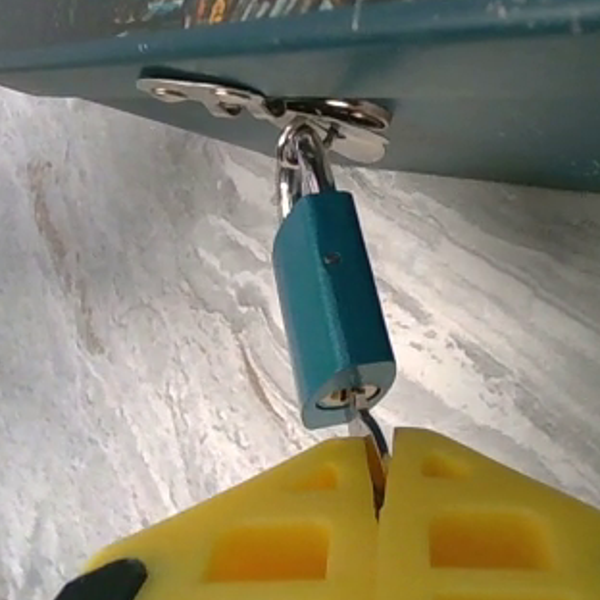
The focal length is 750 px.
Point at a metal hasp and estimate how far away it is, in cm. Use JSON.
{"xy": [354, 124], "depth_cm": 10.2}
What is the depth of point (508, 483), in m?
0.08
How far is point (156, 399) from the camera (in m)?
0.21
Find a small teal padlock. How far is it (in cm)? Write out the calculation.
Location: (324, 277)
Edges: (295, 122), (353, 416)
Span in the image = √((353 − 295)² + (416 − 122)²) = 300 px
Real span ≈ 4.1 cm
Distance = focal length × real span ÷ span in the image = 750 × 4.1 ÷ 300 = 10.2 cm
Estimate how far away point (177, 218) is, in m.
0.22
